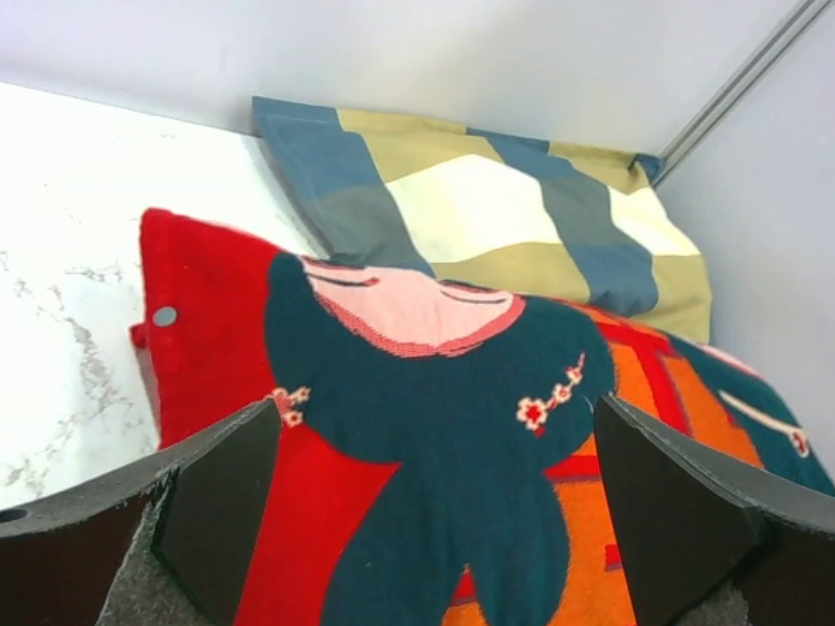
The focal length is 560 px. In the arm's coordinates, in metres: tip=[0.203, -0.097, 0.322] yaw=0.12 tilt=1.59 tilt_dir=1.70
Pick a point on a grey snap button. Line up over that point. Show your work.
Grey snap button: at (164, 317)
Where the gripper would land: (275, 593)
Offset right in the picture: about -0.096 m
Offset up in the picture: about 0.150 m
Picture right, in the arm's axes = (cos(yaw), sin(yaw)) = (cos(0.12), sin(0.12)) = (0.993, 0.120)
Picture up, in the arm's axes = (-sin(yaw), cos(yaw)) = (-0.120, 0.993)
Move = offset right * picture right + offset up * picture up = -0.096 * (0.993, 0.120) + 0.150 * (-0.120, 0.993) = (-0.113, 0.137) m
New position = tip + move = (0.203, -0.097) + (-0.113, 0.137) = (0.090, 0.040) m
Distance to move = sqrt((-0.113)^2 + 0.137^2) = 0.178 m
Lined up already (within 0.02 m)? 0.178 >= 0.02, so no
